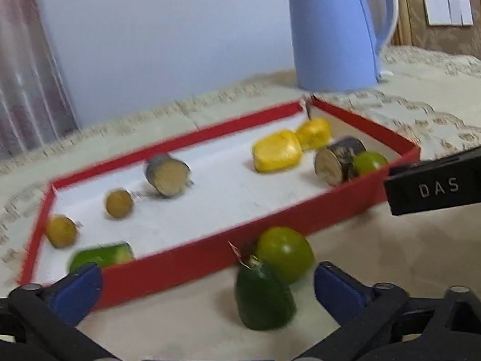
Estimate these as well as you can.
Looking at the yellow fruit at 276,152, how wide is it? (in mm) 48 millimetres
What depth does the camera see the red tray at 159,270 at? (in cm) 20.5 centimetres
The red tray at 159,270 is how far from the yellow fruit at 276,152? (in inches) 6.8 inches
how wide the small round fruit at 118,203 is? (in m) 0.026 metres
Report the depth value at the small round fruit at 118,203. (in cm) 30.2 centimetres
